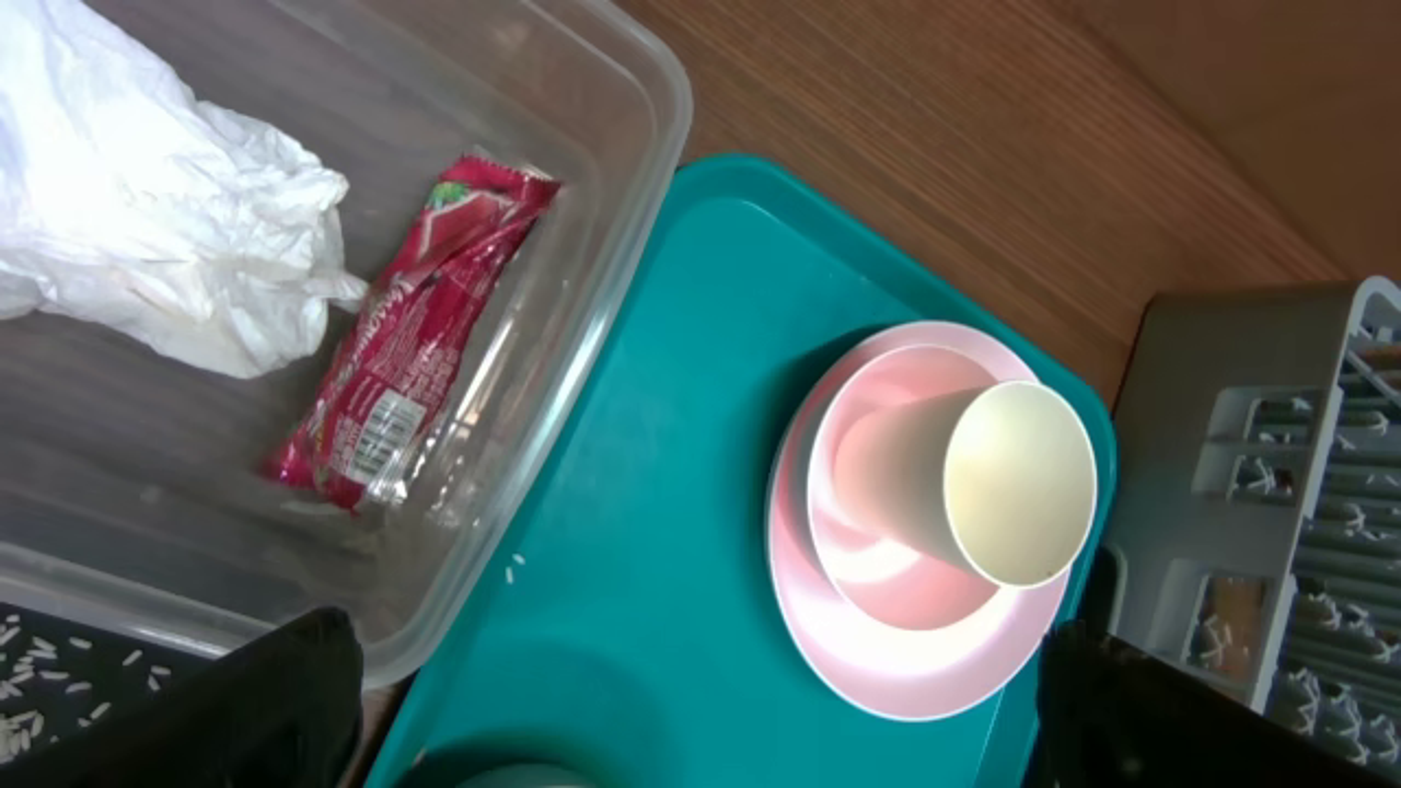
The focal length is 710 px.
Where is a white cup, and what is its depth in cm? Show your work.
Position in the image: (966, 462)
Opposite edges: (860, 420), (1092, 513)
Size in the image = sqrt((1092 - 860)^2 + (513 - 420)^2) = 250 px
Real size ≈ 9.5 cm
Distance = focal length * real size / size in the image = 710 * 9.5 / 250 = 27.0 cm
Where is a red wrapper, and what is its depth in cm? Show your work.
Position in the image: (390, 375)
Opposite edges: (319, 493), (512, 169)
Size in the image = sqrt((512 - 319)^2 + (493 - 169)^2) = 377 px
Real size ≈ 13.2 cm
Distance = focal length * real size / size in the image = 710 * 13.2 / 377 = 24.9 cm
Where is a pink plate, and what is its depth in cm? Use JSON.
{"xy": [907, 675], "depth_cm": 34.2}
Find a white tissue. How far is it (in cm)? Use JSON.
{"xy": [171, 226], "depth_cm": 20.2}
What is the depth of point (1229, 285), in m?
0.469
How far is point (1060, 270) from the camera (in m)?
0.405
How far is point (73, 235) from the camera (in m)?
0.191
